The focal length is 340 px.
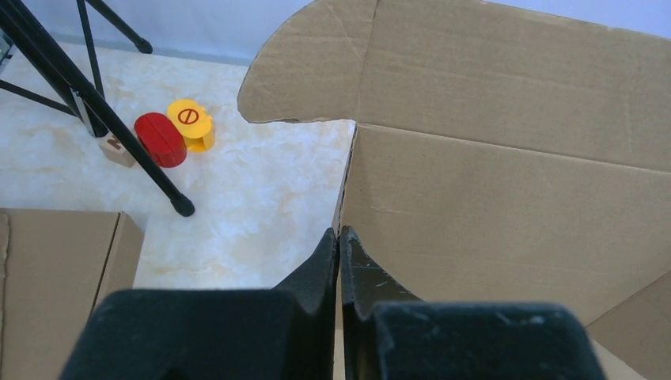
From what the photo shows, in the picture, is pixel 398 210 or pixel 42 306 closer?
pixel 398 210

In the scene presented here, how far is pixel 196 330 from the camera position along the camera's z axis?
0.104ft

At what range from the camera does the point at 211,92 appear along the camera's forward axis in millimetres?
476

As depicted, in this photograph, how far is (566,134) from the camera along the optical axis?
0.169m

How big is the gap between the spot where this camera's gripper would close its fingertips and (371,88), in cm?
6.5

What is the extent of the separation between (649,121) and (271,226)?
339 mm

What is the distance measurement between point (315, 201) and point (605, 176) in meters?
0.299

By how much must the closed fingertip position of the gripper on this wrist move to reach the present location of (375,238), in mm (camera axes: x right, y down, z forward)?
(23, 13, 81)

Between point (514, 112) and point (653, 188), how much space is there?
110 mm

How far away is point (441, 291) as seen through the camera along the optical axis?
0.887ft

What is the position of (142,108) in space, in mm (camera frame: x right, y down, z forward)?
(-260, -106, 443)

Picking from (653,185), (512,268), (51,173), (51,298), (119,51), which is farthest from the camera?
(119,51)

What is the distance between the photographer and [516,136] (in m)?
0.170

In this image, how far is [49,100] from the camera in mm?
368

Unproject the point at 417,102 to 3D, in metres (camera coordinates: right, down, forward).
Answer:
(0.035, -0.040, 0.156)

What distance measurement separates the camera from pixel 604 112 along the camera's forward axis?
0.527 ft

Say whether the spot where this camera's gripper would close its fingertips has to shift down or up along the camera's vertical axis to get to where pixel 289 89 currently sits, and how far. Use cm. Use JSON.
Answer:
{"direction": "up", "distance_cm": 6.0}

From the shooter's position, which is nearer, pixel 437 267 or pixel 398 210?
pixel 398 210

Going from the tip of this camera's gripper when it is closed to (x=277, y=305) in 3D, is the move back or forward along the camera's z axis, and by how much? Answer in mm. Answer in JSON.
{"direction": "back", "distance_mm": 116}

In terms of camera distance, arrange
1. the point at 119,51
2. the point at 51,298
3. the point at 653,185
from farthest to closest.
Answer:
the point at 119,51 > the point at 51,298 > the point at 653,185

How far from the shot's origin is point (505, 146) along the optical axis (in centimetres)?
17.5

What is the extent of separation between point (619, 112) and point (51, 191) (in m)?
0.500

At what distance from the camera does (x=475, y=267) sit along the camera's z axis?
0.250m

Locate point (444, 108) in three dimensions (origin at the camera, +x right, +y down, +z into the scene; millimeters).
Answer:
(48, -38, 158)

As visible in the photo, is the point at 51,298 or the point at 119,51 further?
the point at 119,51

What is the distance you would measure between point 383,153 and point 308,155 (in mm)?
287

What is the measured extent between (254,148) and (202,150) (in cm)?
6.3
